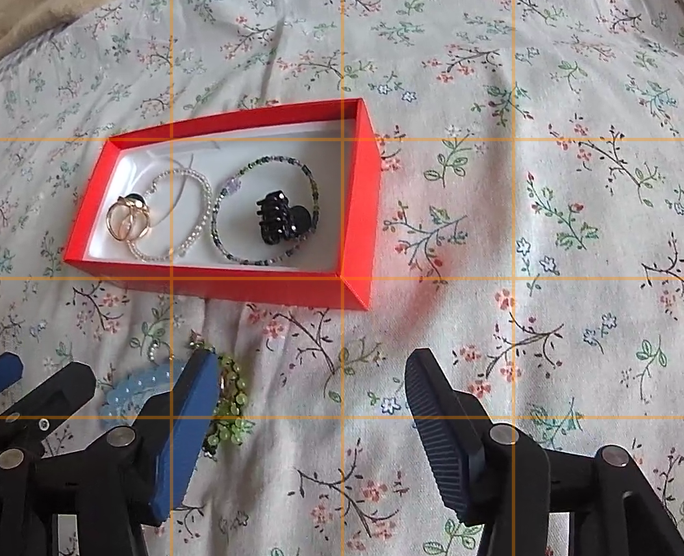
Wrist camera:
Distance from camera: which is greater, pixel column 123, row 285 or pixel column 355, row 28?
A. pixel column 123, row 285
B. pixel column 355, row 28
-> B
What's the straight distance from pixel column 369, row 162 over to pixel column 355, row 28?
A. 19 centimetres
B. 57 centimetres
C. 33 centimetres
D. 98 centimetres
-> A
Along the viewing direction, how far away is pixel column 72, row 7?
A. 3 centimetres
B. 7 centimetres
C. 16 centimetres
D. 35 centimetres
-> D
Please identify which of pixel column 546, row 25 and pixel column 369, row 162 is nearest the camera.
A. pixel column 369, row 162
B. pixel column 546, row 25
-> A
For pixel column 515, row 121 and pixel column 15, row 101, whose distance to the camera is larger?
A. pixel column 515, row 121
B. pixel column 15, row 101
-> B
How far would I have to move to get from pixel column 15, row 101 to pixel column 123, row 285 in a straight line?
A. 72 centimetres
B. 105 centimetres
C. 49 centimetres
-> C
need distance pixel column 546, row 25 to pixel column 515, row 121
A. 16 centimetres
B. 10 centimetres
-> A
